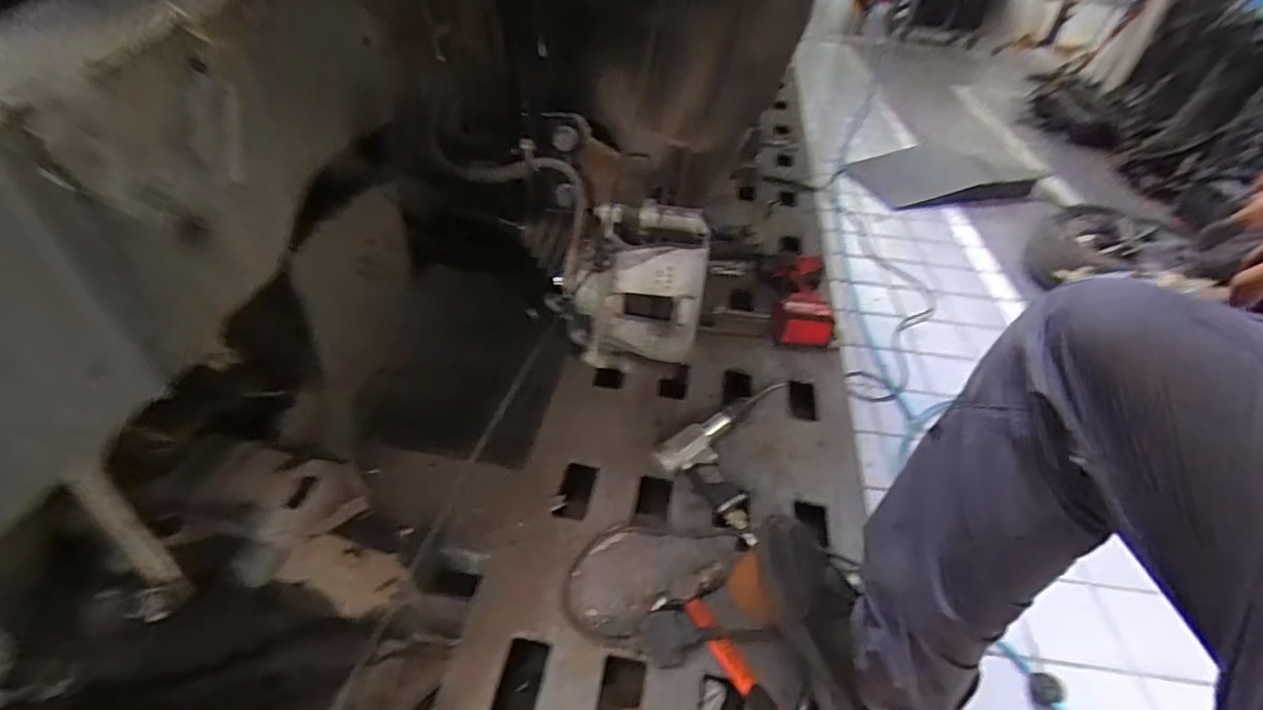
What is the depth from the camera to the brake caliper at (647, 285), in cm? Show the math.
Opposite edges: (621, 204), (621, 369)
Actual size parallel to the image plane ≈ 18.3 cm
Apparent size = 369 - 204 = 165 px
Focal length ≈ 580 px
Distance = focal length * actual size / apparent size = 580 * 18.3 / 165 = 64.3 cm
